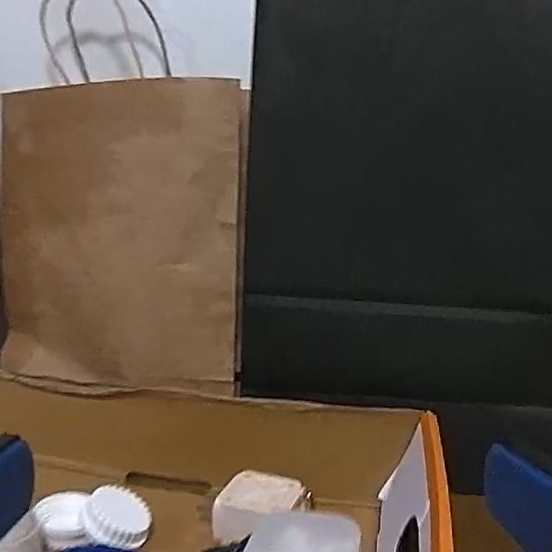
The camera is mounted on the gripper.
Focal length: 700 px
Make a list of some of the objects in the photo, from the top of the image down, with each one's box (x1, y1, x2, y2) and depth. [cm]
1. white bottle cap: [82, 485, 152, 549], 37.2 cm
2. white bottle cap: [33, 490, 89, 551], 37.6 cm

